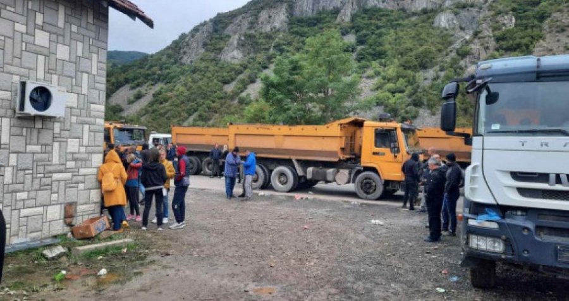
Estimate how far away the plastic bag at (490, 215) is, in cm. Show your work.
Opposite edges: (476, 216), (501, 217)
Physical span ~ 27.5 cm
Apparent span = sqrt((501 - 476)**2 + (217 - 216)**2) = 25 px
Focal length ~ 400 px
Distance = focal length * physical span / apparent span = 400 * 27.5 / 25 = 440.0 cm
